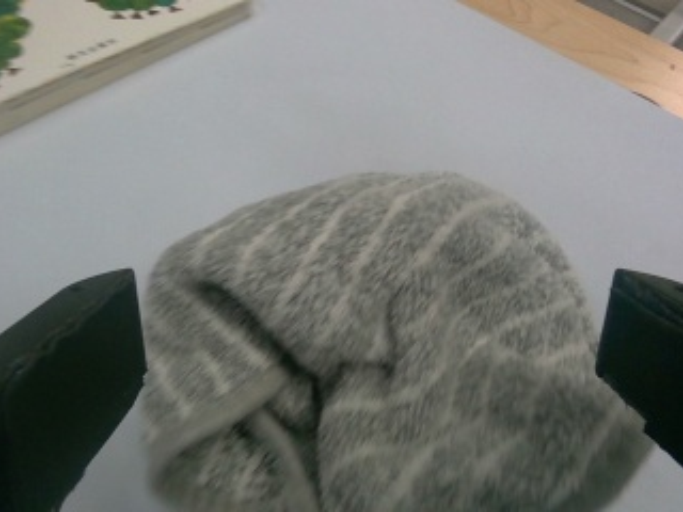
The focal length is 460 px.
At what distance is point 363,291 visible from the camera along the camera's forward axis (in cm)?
12.5

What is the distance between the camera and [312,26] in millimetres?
272

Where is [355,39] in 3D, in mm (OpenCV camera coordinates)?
(8, -126, 269)

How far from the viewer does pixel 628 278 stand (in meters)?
0.08

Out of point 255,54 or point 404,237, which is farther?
point 255,54

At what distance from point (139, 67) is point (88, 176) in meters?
0.07

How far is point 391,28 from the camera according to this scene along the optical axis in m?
0.28

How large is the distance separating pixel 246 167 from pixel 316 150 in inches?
1.39

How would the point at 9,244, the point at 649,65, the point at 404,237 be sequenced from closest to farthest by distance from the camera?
the point at 404,237 < the point at 9,244 < the point at 649,65

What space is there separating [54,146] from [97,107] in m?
0.03

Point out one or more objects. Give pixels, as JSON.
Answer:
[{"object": "crumpled grey striped towel", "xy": [389, 353]}]

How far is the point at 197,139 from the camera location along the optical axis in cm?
22.5

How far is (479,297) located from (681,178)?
18.3cm

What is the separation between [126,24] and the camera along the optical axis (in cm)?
26.2

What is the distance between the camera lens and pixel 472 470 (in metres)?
0.10

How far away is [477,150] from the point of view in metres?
0.23

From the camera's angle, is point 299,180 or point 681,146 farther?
point 681,146

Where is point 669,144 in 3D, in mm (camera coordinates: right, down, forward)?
(172, -59, 247)
